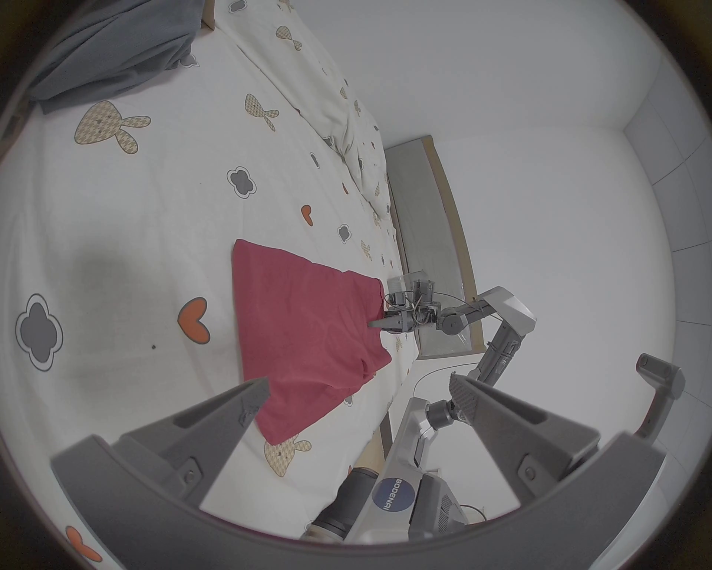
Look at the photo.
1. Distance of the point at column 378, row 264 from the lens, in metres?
About 0.717 m
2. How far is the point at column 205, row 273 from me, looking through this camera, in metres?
About 0.163 m
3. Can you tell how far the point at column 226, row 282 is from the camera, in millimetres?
About 184 mm
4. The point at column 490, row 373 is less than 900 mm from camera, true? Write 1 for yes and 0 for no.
1
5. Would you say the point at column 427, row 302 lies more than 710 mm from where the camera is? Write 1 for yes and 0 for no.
0
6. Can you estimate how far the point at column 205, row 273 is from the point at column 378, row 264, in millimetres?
About 607 mm
